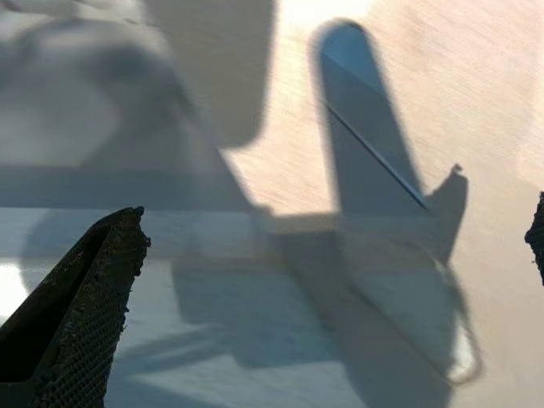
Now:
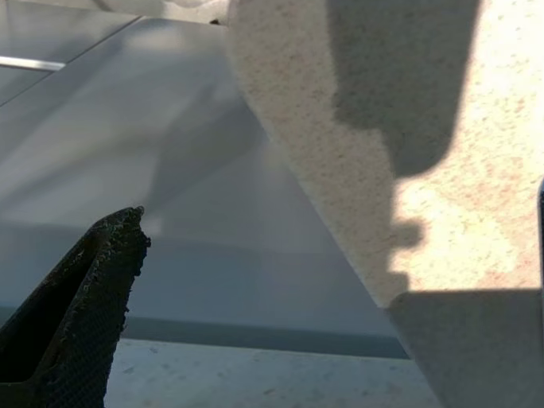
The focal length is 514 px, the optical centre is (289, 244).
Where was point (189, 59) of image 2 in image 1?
[115, 49]
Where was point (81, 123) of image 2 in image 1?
[29, 97]
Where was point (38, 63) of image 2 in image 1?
out of view
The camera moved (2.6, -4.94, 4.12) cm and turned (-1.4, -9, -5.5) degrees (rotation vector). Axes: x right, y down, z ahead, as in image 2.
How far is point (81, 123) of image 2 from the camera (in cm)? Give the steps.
Match in image 1: (29, 97)
Lens distortion: small
With the camera's turn undone = (29, 97) rotated by (1.4, 9, 5.5) degrees = (137, 73)
Disparity in x = 137 - 81 = 56 px
Pixels from centre = 137 - 289 = -152 px
Depth = (focal length · move right - pixels from centre · move ahead) / disparity = (514 · 2.6 - (-152) · 4.12) / 56 = (1336.4 - (-626.24)) / 56 = 1962.64 / 56 = 35.0 cm
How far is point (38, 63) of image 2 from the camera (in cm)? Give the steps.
Match in image 1: out of view, so can't triangulate
Depth by eye ≈ 47.5 cm
